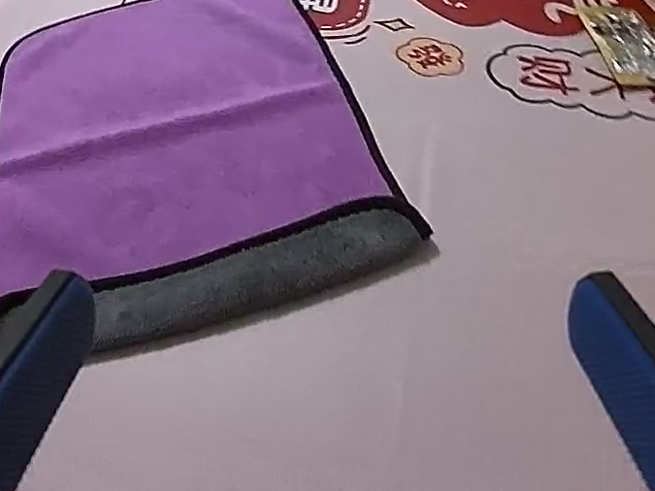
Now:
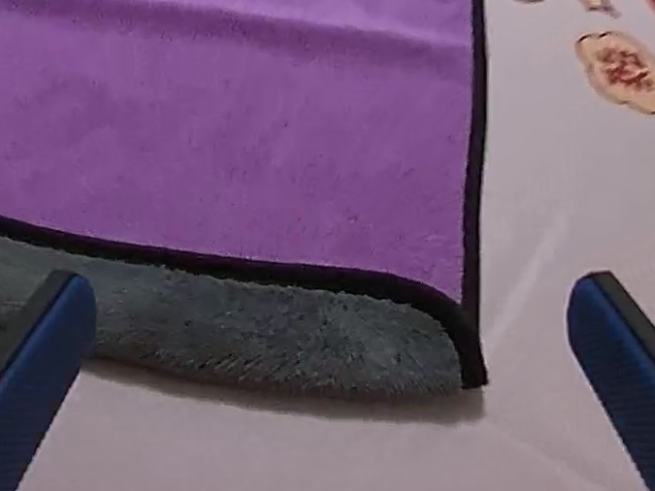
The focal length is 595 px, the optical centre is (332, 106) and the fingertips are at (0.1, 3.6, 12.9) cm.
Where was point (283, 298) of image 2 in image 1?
[312, 235]
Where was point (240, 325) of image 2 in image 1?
[298, 258]
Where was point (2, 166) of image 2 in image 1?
[108, 252]
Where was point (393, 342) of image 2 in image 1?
[376, 231]
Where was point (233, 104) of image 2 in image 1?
[224, 162]
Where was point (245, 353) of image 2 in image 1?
[308, 270]
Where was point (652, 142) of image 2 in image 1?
[463, 87]
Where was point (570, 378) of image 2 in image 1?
[476, 216]
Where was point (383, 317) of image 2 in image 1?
[365, 220]
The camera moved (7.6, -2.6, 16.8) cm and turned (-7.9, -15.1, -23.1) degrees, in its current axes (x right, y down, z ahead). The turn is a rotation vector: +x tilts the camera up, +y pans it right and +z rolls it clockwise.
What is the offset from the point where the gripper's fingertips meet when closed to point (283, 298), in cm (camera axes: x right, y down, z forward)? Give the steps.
Match in image 1: (312, 235)
Lens distortion: small
Without the rotation = (312, 235) rotated by (7.9, 15.1, 23.1) degrees = (433, 167)
Parallax in x = 433 − 283 = 150 px
Pixels from centre = 433 − 332 = 101 px
Depth = (focal length × move right − pixels from centre × move ahead) ÷ parallax = (595 × 7.6 − 101 × 16.8) ÷ 150 = (4522 − 1696.8) ÷ 150 = 2825.2 ÷ 150 = 18.8 cm
Right of the camera ≈ -1.6 cm
Down from the camera ≈ 6.3 cm
From the fingertips = (right, down, depth) − fingertips = (-1.6, 6.3, 18.8) − (0.1, 3.6, 12.9) = (-1.7, 2.7, 5.9) cm
Would the fingertips close on that exact spot? no
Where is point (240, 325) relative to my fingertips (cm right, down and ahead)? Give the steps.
Match in image 1: (298, 258)
Lens distortion: significant, but it mostly cancels in the depth
Without the rotation = (298, 258) rotated by (7.9, 15.1, 23.1) degrees = (411, 182)
Parallax in x = 411 − 240 = 171 px
Pixels from centre = 411 − 332 = 79 px
Depth = (focal length × move right − pixels from centre × move ahead) ÷ parallax = (595 × 7.6 − 79 × 16.8) ÷ 171 = (4522 − 1327.2) ÷ 171 = 3194.8 ÷ 171 = 18.7 cm
Right of the camera ≈ -3.1 cm
Down from the camera ≈ 7.3 cm
From the fingertips = (right, down, depth) − fingertips = (-3.1, 7.3, 18.7) − (0.1, 3.6, 12.9) = (-3.2, 3.7, 5.8) cm
Would the fingertips close on that exact spot? no
